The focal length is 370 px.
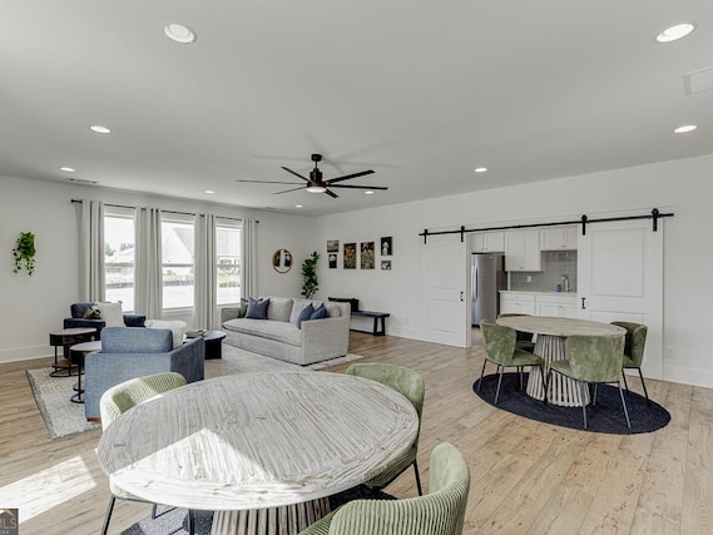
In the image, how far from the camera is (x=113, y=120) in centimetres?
318

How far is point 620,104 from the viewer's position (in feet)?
9.91

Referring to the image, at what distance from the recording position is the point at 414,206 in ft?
23.7

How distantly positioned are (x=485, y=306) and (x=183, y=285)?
613cm

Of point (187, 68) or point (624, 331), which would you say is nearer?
point (187, 68)

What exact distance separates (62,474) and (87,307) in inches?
140

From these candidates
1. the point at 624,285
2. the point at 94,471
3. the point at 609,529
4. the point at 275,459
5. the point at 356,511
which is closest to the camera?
the point at 356,511

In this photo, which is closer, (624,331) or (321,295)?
(624,331)

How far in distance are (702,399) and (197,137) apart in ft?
19.4

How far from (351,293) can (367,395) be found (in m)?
6.64

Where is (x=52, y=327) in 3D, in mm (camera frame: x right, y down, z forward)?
(-4719, 932, 5494)

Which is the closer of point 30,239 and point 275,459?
point 275,459

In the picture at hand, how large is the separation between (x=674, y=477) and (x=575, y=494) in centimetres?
77

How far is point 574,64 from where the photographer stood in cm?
242

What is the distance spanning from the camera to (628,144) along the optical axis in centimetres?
398

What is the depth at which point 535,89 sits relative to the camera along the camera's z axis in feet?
9.01

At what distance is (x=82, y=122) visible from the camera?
10.5 feet

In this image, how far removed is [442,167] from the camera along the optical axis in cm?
478

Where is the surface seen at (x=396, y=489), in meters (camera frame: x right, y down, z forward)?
(0.25, 1.39, 2.32)

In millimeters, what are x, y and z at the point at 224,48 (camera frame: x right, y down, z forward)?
(-788, -1306, 2166)

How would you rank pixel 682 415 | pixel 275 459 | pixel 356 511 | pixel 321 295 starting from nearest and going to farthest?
pixel 356 511 → pixel 275 459 → pixel 682 415 → pixel 321 295

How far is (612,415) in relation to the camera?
359cm

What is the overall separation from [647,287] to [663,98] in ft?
8.96
